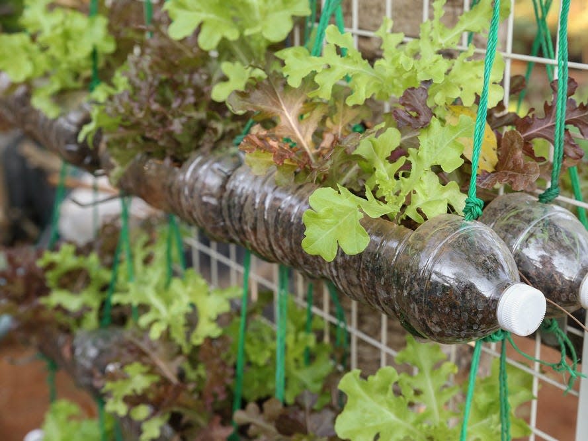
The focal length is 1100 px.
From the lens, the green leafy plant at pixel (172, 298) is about 1.01 m away.
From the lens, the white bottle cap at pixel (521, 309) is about 0.64 m away.
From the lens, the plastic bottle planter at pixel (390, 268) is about 0.68 m away.
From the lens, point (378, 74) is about 0.76 m away.
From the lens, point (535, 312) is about 0.65 m away.
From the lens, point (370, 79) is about 0.76 m away.
